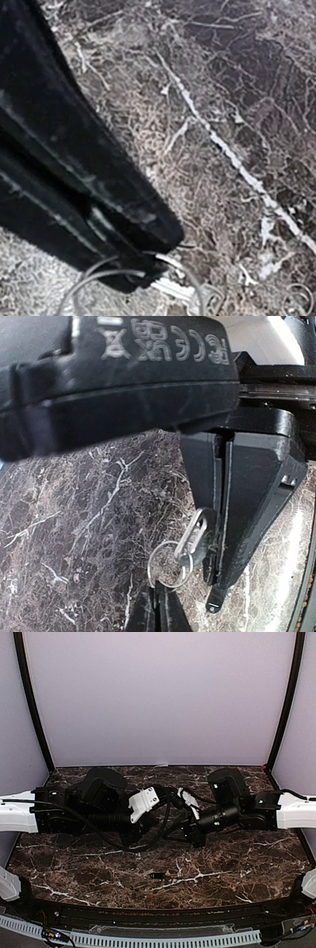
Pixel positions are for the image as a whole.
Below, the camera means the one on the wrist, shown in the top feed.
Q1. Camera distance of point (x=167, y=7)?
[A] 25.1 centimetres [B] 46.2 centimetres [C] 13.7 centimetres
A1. B

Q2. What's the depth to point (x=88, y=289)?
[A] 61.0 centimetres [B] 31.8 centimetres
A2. B

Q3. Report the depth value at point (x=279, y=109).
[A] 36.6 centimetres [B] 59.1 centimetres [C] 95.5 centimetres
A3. A

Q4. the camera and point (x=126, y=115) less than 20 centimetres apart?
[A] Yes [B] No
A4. B

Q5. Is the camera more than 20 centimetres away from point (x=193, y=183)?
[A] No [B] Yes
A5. B

